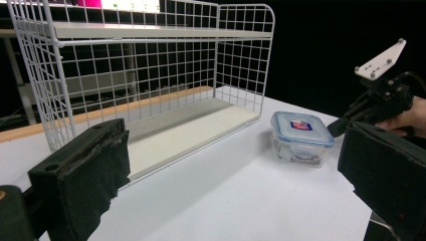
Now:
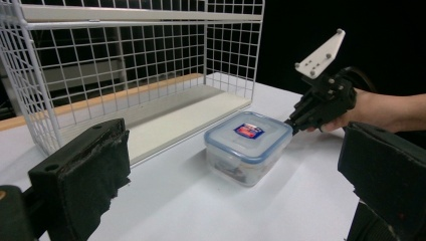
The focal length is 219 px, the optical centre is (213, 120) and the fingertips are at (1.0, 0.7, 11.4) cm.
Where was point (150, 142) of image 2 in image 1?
[160, 153]
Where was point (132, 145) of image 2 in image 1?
[142, 156]
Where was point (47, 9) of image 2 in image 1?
[76, 29]
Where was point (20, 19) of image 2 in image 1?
[53, 38]
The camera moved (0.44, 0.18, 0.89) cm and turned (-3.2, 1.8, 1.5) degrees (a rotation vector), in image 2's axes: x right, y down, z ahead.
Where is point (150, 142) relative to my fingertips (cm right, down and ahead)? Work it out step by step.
Match in image 1: (160, 153)
Lens distortion: small
With the camera's turn undone = (160, 153) rotated by (3.2, -1.8, -1.5) degrees = (154, 142)
Parallax in x = 154 - 150 = 4 px, too small to triangulate
Depth by eye ≈ 34.6 cm
Right of the camera = (x - centre x) · depth / focal length = (150 - 213) · 34.6 / 219 = -10.0 cm
Down from the camera = (y - centre y) · depth / focal length = (142 - 120) · 34.6 / 219 = 3.5 cm
Offset = (right, down, depth) - fingertips = (-10.0, 3.5, 34.6) - (1.0, 0.7, 11.4) = (-11.0, 2.8, 23.2) cm
If I closed now, would that point be between the fingertips? no
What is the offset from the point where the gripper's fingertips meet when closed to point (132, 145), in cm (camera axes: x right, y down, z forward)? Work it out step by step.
Match in image 1: (142, 156)
Lens distortion: small
With the camera's turn undone = (142, 156) rotated by (3.2, -1.8, -1.5) degrees = (136, 146)
Parallax in x = 136 - 132 = 4 px, too small to triangulate
Depth by eye ≈ 33.5 cm
Right of the camera = (x - centre x) · depth / focal length = (132 - 213) · 33.5 / 219 = -12.4 cm
Down from the camera = (y - centre y) · depth / focal length = (145 - 120) · 33.5 / 219 = 3.8 cm
Offset = (right, down, depth) - fingertips = (-12.4, 3.8, 33.5) - (1.0, 0.7, 11.4) = (-13.4, 3.1, 22.1) cm
If I closed now, would that point be between the fingertips? no
